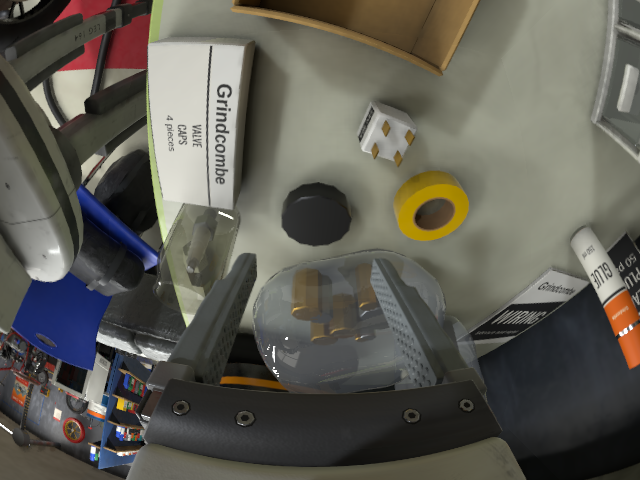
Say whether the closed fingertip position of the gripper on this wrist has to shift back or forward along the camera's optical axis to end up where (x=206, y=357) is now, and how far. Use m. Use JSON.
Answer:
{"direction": "back", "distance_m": 0.091}

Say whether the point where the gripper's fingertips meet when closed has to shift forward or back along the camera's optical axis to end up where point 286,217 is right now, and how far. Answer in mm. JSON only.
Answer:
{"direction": "forward", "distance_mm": 44}

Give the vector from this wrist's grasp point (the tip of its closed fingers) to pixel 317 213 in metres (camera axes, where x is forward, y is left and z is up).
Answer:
(0.041, -0.001, 0.038)

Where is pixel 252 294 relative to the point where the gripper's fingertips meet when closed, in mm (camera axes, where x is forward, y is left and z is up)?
(166, 84, -52)

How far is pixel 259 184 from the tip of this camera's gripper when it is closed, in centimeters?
8.6

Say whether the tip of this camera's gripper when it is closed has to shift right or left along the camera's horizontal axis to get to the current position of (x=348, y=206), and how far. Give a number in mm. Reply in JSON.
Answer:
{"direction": "right", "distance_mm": 27}

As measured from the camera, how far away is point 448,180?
0.189m

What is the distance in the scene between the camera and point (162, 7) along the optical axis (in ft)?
0.327

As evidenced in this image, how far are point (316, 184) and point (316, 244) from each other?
2.19 inches

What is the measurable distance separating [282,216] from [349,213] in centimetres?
5.3

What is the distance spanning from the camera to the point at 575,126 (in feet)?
0.483

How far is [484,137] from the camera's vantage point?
0.171 metres

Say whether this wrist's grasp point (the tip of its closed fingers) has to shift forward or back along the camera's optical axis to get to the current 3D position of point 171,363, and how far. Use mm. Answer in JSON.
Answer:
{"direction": "back", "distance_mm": 100}

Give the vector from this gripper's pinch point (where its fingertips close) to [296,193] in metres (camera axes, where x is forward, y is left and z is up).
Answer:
(0.039, 0.015, 0.054)

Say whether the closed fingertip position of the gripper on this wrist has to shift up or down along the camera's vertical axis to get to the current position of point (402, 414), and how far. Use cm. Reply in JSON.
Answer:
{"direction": "down", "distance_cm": 2.2}

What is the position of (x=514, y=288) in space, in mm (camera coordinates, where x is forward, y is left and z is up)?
(346, -311, -78)

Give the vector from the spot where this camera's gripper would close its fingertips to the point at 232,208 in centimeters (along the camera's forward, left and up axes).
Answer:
(2.6, 6.2, 4.1)

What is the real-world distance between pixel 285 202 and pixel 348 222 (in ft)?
0.176

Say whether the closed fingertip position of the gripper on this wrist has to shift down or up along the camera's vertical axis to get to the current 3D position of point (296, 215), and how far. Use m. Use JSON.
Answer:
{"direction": "up", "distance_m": 0.037}

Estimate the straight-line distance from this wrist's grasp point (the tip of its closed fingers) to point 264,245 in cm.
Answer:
10.9
